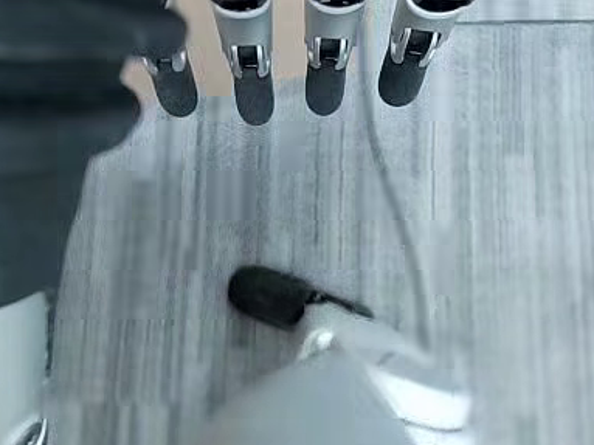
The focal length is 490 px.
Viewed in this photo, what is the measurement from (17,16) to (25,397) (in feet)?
0.17

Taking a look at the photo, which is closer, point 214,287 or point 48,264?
point 48,264

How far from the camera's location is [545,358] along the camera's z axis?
0.62 metres

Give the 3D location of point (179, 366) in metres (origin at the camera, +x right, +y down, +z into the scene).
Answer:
(-0.147, 0.180, 0.596)

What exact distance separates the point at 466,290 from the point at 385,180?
16.3 cm

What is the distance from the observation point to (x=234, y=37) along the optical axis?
0.555 feet

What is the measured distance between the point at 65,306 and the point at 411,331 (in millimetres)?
434

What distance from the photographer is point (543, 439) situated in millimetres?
606

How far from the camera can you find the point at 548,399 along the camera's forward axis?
611 millimetres

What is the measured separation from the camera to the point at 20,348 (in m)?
0.06

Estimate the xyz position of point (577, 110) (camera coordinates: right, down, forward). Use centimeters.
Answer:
(34.0, -13.7, 65.2)

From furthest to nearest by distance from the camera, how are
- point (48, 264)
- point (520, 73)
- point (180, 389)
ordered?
1. point (520, 73)
2. point (180, 389)
3. point (48, 264)

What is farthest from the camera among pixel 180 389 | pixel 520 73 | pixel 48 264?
pixel 520 73

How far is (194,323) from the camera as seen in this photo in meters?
0.60

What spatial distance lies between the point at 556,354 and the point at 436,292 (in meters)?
0.15

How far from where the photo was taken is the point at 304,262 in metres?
0.62

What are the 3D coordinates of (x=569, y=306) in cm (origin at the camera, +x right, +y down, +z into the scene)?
(31.6, 9.8, 62.5)

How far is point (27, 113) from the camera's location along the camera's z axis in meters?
0.04

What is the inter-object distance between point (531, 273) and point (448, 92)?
0.24 metres

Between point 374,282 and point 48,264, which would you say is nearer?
point 48,264

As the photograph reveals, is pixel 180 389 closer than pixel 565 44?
Yes

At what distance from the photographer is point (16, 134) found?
43 mm

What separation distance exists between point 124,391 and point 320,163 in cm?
37.8
